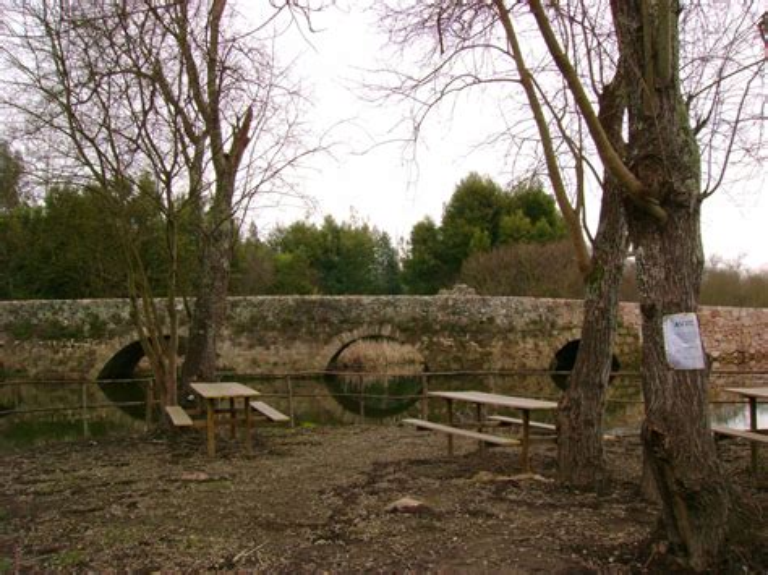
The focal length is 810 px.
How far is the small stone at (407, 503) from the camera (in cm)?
437.9
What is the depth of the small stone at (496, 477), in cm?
529.7
